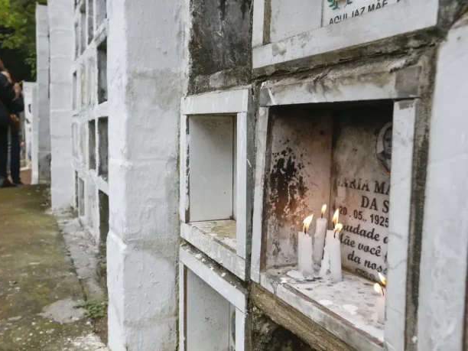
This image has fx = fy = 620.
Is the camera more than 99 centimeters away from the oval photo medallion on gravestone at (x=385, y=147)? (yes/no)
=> yes
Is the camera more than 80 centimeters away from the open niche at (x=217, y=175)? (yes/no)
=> yes
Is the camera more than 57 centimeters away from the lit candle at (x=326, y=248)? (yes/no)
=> yes
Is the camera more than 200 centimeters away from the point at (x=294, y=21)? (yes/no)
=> no
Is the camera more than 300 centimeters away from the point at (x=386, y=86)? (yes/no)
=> no
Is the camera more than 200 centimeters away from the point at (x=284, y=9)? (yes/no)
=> no
